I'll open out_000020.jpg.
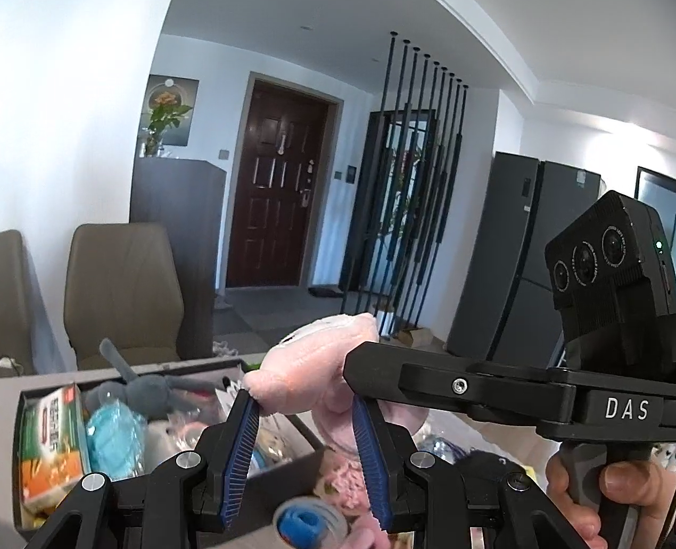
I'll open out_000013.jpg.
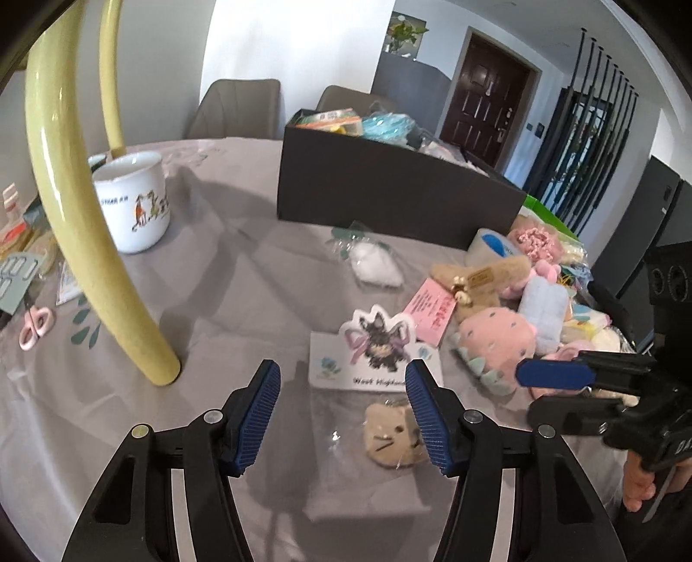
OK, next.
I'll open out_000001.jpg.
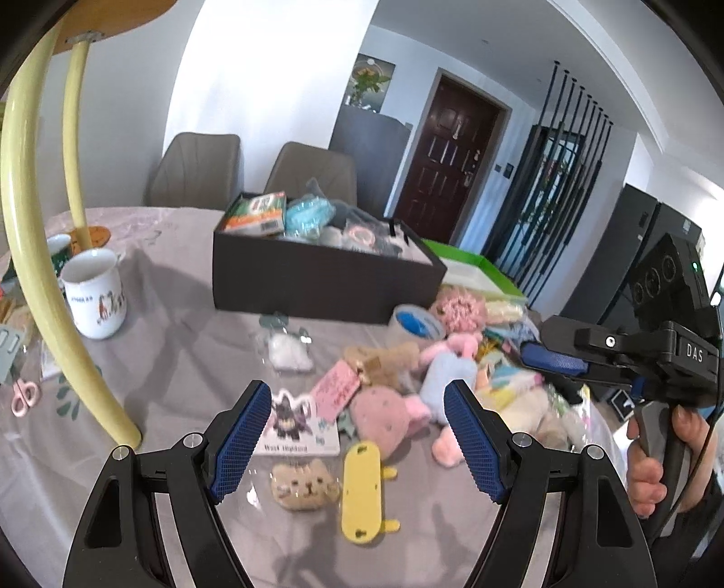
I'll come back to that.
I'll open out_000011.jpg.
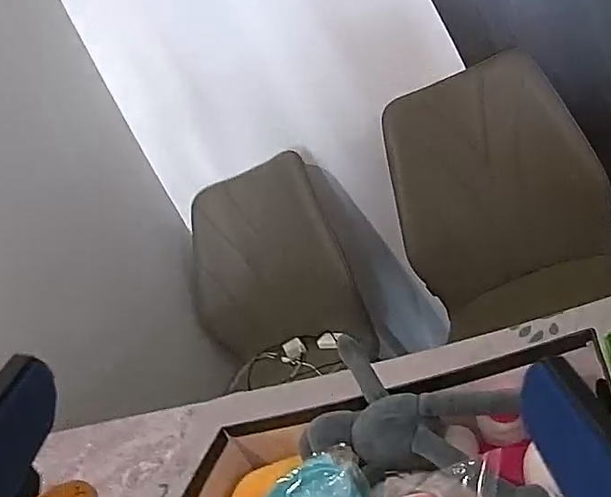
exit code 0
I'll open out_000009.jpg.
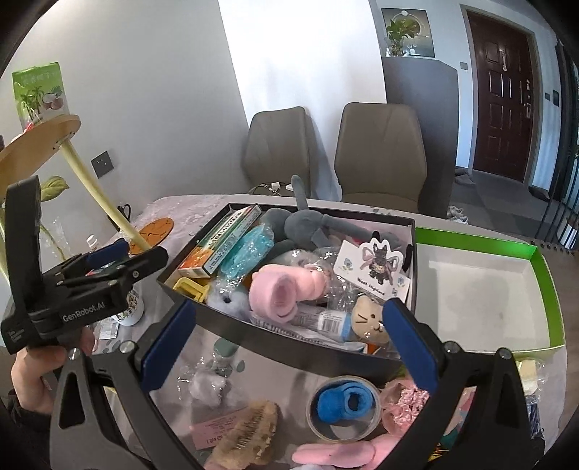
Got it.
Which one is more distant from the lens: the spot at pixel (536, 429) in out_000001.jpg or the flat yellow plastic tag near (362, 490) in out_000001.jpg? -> the spot at pixel (536, 429) in out_000001.jpg
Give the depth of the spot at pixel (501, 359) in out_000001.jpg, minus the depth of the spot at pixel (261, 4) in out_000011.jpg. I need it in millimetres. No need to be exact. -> -857 millimetres
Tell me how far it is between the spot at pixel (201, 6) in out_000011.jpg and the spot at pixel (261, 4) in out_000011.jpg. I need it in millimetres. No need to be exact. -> 161 millimetres
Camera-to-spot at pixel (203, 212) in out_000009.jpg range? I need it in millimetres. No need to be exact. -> 657 millimetres
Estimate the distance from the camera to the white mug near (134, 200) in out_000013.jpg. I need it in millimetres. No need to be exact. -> 171 millimetres
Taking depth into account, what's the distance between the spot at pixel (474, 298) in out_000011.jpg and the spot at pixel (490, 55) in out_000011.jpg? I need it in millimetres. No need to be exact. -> 543 millimetres
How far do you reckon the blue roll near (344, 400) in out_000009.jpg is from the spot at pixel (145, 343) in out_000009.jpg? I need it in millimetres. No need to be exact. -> 212 millimetres
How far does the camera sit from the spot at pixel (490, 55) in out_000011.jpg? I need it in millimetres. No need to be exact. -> 1133 millimetres
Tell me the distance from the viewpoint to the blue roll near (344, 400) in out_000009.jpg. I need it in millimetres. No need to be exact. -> 183 millimetres
